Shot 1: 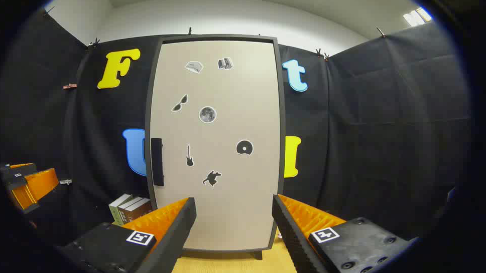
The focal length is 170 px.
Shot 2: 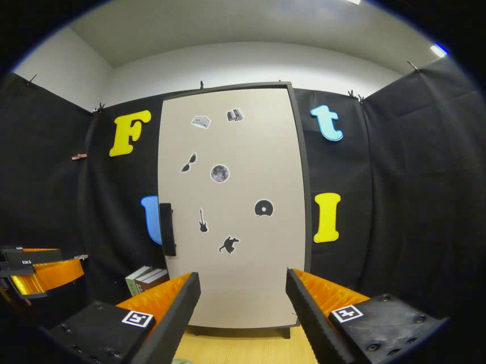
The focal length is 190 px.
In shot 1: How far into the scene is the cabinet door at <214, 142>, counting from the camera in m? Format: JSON {"value_m": 0.404}
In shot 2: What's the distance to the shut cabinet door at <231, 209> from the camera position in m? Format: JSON {"value_m": 0.422}
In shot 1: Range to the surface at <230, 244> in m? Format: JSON {"value_m": 0.408}
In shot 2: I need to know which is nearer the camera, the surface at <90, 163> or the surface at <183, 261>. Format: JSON {"value": "surface at <183, 261>"}
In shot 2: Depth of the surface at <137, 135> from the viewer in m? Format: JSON {"value_m": 0.925}
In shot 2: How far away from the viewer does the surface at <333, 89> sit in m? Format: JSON {"value_m": 1.238}
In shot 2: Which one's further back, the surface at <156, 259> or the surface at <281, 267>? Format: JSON {"value": "surface at <156, 259>"}
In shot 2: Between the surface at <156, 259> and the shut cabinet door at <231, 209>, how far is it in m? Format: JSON {"value_m": 0.746}
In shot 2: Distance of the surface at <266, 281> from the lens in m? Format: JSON {"value_m": 0.390}
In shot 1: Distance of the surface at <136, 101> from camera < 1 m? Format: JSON {"value": true}
